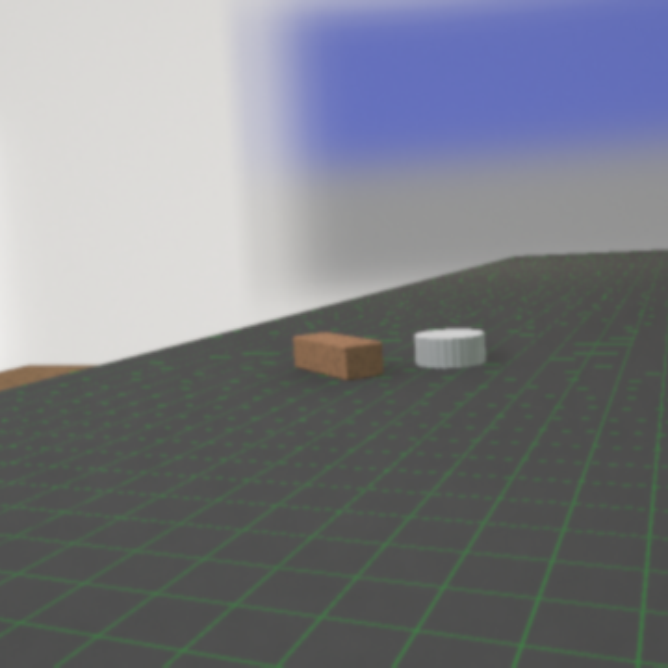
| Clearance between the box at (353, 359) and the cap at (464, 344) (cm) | 2.7 |
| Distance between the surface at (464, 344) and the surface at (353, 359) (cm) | 5.7 |
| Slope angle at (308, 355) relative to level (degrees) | 90 |
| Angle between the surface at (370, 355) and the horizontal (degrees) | 89 |
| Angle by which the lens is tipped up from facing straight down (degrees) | 83 |
